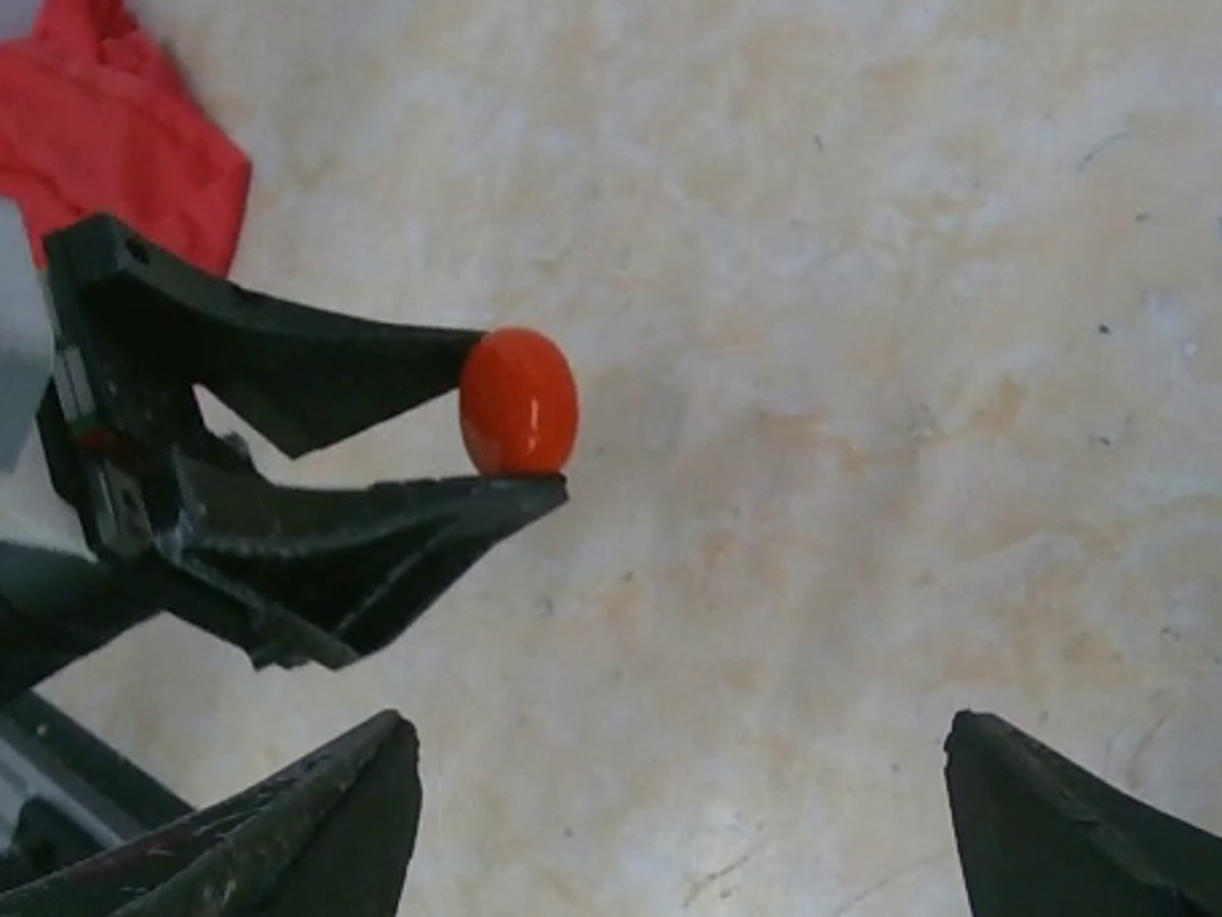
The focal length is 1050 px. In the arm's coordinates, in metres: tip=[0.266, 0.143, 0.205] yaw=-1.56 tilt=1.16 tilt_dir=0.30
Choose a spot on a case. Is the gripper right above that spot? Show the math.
Case: pixel (517, 399)
Where the gripper would land: (1052, 772)
Error right in the picture ≈ -0.116 m
Error up in the picture ≈ 0.103 m
Picture right, in the arm's axes = (cos(yaw), sin(yaw)) = (cos(-1.56), sin(-1.56)) = (0.011, -1.000)
Picture up, in the arm's axes = (-sin(yaw), cos(yaw)) = (1.000, 0.011)
Move = error right × picture right + error up × picture up = -0.116 × (0.011, -1.000) + 0.103 × (1.000, 0.011) = (0.102, 0.117) m
Goal = tip + move = (0.266, 0.143) + (0.102, 0.117) = (0.368, 0.260) m
Length of the move = √(0.102² + 0.117²) = 0.155 m
Lined up (within 0.02 m)? 0.155 ≥ 0.02, so no
